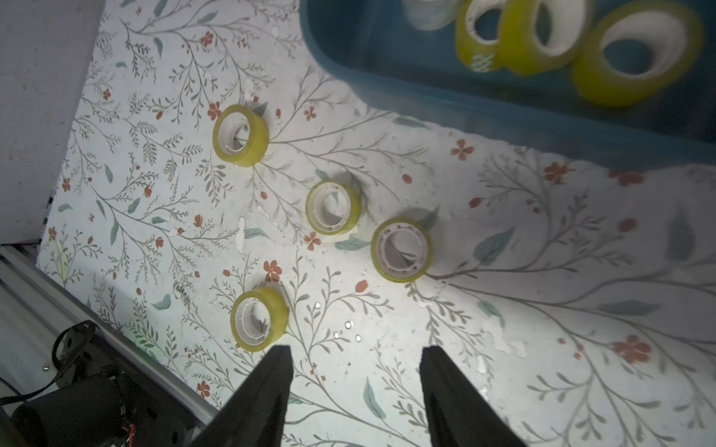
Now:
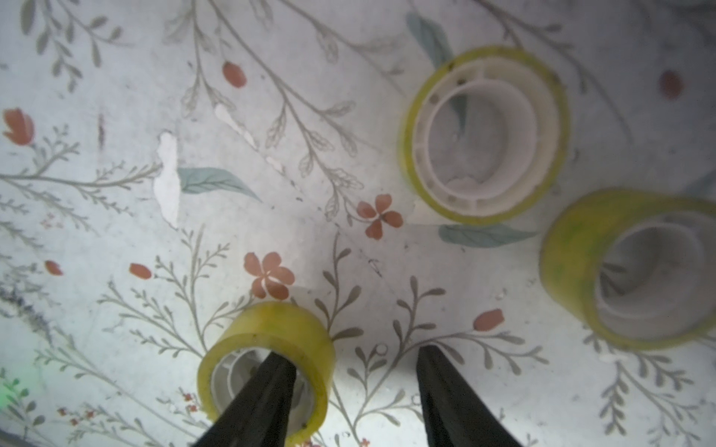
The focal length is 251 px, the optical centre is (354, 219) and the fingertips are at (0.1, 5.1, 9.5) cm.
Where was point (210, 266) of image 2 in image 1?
[251, 268]
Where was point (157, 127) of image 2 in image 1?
[239, 215]
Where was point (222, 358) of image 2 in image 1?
[238, 306]
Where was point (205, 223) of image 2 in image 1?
[251, 250]
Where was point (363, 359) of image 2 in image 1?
[310, 311]
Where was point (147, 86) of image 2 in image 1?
[238, 202]
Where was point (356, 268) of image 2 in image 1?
[305, 264]
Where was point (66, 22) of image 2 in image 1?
[218, 186]
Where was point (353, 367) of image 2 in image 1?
[306, 316]
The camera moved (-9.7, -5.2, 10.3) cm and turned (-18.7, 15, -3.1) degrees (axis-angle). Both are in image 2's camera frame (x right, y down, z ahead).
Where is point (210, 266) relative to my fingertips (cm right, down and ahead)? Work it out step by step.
Same point in image 1: (251, 268)
Lens distortion: small
With the camera's turn undone = (251, 268) rotated by (18.7, -15, 3.1) degrees = (163, 177)
Shift in y = 177 - 266 = -89 px
Pixels from centre = 177 - 219 = -42 px
Depth = (focal length × move down - pixels from centre × move ahead) / shift = (251 × (-5.2) - (-42) × 10.3) / (-89) = (-1305.2 - (-432.6)) / (-89) = -872.6 / (-89) = 9.8 cm
Right of the camera ≈ -5.7 cm
Down from the camera ≈ 1.7 cm
Offset = (right, down, depth) - fingertips = (-5.7, 1.7, 9.8) - (0.1, 5.1, 9.5) = (-5.8, -3.4, 0.3) cm
Would closing now pinch that exact spot? no
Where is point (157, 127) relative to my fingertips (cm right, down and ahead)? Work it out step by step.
Same point in image 1: (239, 215)
Lens distortion: small
With the camera's turn undone = (239, 215) rotated by (18.7, -15, 3.1) degrees = (136, 110)
Shift in x = 136 - 157 = -21 px
Pixels from centre = 136 - 354 = -218 px
Depth = (focal length × move right - pixels from centre × move ahead) / shift = (251 × (-9.7) - (-218) × 10.3) / (-21) = (-2434.7 - (-2245.4)) / (-21) = -189.3 / (-21) = 9.0 cm
Right of the camera ≈ -7.1 cm
Down from the camera ≈ -3.0 cm
Offset = (right, down, depth) - fingertips = (-7.1, -3.0, 9.0) - (0.1, 5.1, 9.5) = (-7.2, -8.1, -0.5) cm
Would closing now pinch that exact spot? no
